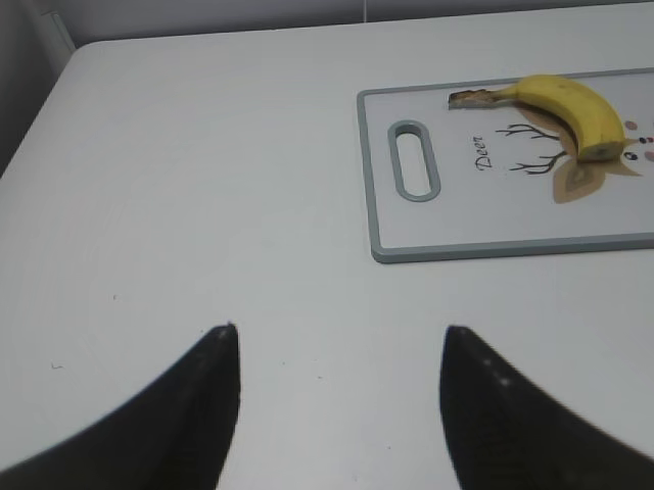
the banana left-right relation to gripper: right
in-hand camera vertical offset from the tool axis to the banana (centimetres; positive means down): -0.8
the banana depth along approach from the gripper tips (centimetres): 35.6
